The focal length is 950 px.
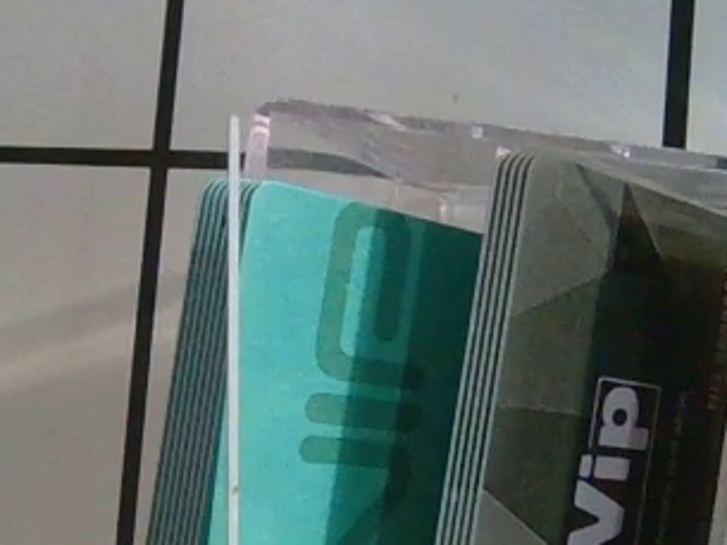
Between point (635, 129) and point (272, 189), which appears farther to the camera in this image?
point (635, 129)

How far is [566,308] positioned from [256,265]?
42mm

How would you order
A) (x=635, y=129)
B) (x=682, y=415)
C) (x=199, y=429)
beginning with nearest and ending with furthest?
1. (x=199, y=429)
2. (x=682, y=415)
3. (x=635, y=129)

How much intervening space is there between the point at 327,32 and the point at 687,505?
111 millimetres

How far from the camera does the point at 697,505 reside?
152 mm

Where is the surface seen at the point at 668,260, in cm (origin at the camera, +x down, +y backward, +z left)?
(-0.2, -14.2, -4.3)

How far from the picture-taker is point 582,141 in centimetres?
16.3

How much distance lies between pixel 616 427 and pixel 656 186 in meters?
0.034

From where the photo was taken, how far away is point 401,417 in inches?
5.26

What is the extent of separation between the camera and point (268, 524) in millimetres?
122

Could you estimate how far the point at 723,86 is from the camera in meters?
0.184

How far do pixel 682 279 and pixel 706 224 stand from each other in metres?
0.010

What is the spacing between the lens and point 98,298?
0.647ft

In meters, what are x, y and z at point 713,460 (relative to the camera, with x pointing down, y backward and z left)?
(0.025, -0.131, -0.045)

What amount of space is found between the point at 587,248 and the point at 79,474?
0.387ft

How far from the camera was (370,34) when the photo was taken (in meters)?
0.194

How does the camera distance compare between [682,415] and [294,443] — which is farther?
[682,415]

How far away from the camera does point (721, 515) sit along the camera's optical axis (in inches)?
4.98

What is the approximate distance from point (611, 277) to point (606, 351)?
1.0cm

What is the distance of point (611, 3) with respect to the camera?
0.618ft

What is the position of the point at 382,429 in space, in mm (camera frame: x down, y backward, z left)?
(22, -132, -2)

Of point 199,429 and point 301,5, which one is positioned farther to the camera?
point 301,5

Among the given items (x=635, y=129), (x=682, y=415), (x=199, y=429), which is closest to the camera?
(x=199, y=429)
